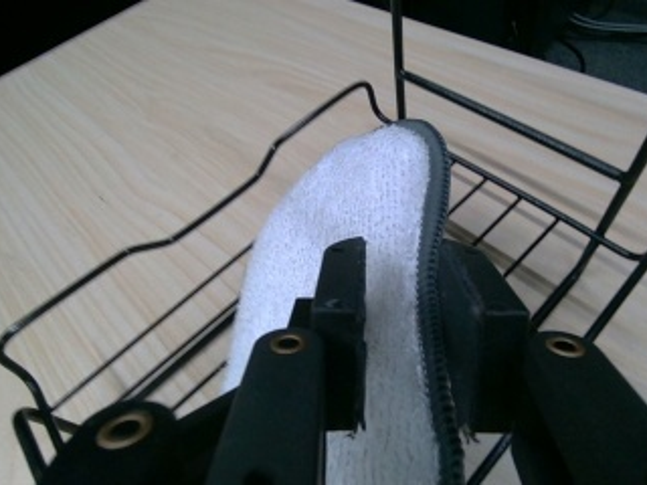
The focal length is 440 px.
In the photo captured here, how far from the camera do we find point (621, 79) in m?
1.158

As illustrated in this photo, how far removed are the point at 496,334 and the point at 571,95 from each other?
243mm

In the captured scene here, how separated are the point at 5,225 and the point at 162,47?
0.634 ft

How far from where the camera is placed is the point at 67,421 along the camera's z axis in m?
0.198

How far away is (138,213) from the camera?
0.881 ft

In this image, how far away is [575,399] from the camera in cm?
5.5

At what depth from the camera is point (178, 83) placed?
0.345 meters

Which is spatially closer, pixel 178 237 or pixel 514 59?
pixel 178 237

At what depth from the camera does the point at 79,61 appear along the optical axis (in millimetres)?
397

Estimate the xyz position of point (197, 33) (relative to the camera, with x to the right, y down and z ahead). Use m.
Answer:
(-0.108, -0.181, 0.387)

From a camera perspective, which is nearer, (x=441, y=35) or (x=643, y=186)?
(x=643, y=186)

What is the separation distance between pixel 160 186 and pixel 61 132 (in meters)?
0.117

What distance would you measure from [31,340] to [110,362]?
0.164 feet

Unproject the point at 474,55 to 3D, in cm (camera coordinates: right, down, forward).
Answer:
(10.4, -12.9, 29.4)

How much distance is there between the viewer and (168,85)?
0.345 meters

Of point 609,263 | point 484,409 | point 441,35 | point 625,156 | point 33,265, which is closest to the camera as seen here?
point 484,409

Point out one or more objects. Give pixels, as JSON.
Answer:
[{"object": "wire rack", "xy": [162, 243]}, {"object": "white slipper", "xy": [354, 203]}]

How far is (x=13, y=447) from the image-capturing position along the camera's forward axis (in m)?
0.199
